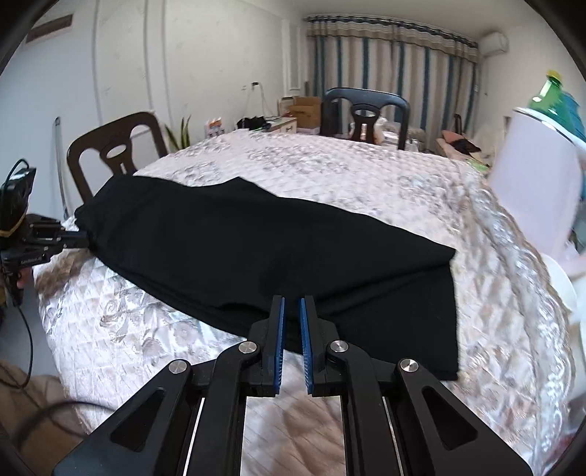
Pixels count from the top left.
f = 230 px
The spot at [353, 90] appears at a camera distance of 823 mm.
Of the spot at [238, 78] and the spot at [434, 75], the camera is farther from the spot at [434, 75].
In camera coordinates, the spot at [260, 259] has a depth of 207 mm.
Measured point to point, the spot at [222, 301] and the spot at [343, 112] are 4128 mm apart.
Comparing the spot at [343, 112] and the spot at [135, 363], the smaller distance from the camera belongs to the spot at [135, 363].
